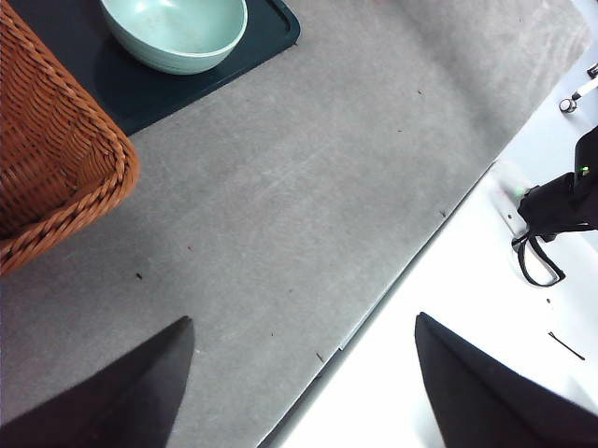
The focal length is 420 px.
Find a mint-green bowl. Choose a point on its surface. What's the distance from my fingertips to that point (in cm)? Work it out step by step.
Where the fingertips would meet: pixel (309, 326), depth: about 12.3 cm
Mint-green bowl: pixel (173, 32), depth: about 40.4 cm
Ahead = object depth - fingertip depth = 40.4 - 12.3 = 28.1 cm
Right of the fingertips: about -12.7 cm
Down from the fingertips: about -21.2 cm
Straight-line distance = sqrt(ahead^2 + right^2 + down^2) = sqrt(28.1^2 + (-12.7)^2 + (-21.2)^2) = 37.4 cm
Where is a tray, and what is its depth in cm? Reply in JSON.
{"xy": [141, 89], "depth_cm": 37.0}
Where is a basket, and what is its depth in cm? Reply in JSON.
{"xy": [47, 159], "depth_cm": 31.0}
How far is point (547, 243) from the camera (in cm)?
52.5
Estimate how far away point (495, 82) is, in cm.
60.3
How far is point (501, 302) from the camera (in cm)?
46.2
